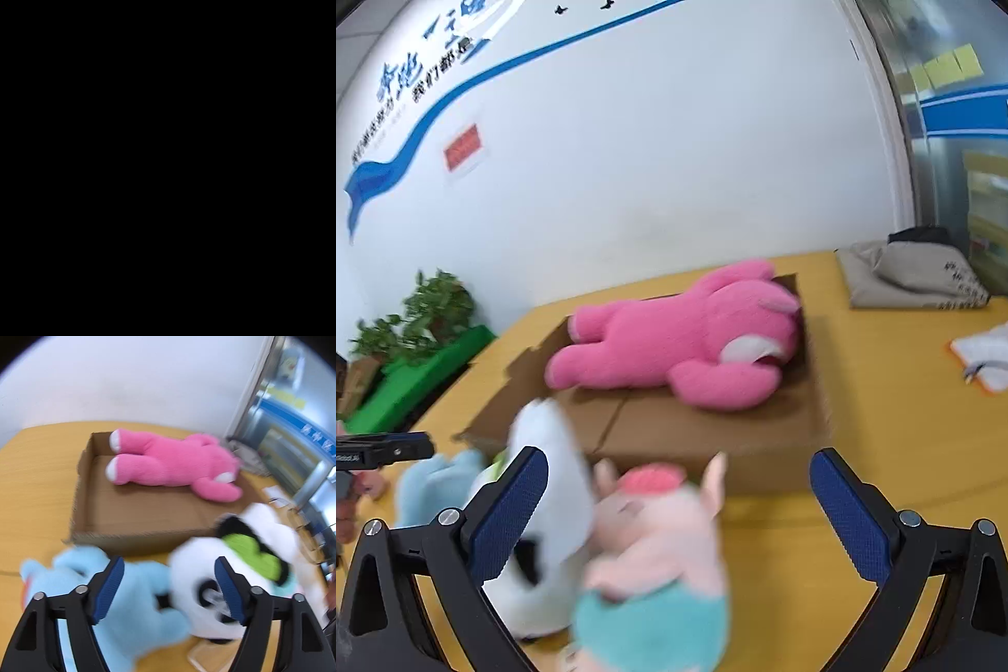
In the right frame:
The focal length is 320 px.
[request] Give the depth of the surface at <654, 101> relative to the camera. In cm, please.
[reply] 71.2
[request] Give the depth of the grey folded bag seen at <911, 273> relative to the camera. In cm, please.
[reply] 45.8
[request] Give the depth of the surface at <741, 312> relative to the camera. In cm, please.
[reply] 35.6
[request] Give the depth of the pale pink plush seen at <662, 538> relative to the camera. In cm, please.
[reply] 15.5
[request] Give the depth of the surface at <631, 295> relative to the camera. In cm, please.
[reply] 88.9
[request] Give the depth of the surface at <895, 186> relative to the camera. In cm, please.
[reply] 65.5
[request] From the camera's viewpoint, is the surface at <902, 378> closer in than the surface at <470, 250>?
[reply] Yep.
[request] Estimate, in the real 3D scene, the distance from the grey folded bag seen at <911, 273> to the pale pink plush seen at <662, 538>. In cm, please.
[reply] 58.9
